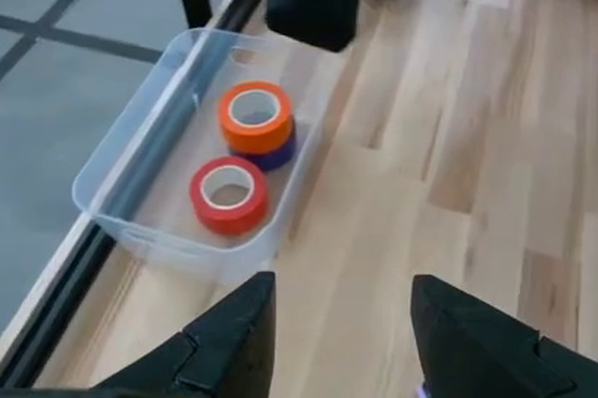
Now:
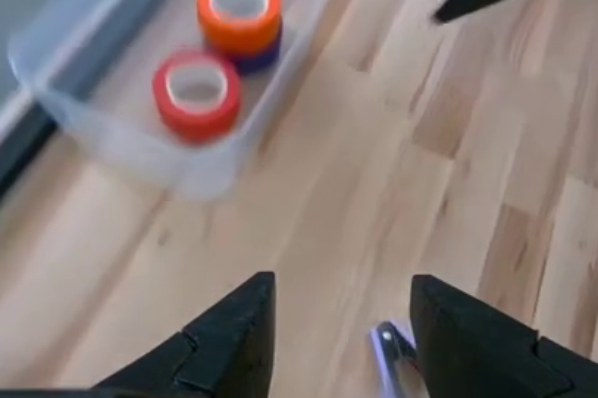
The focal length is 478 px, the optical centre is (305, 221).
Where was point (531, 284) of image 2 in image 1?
[568, 323]
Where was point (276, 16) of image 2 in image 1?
[289, 116]
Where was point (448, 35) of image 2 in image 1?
[447, 103]
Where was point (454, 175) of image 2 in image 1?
[473, 229]
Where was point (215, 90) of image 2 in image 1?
[244, 188]
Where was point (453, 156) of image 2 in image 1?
[469, 211]
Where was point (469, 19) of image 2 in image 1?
[463, 85]
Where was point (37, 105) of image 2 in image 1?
[96, 224]
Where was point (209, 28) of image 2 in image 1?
[232, 137]
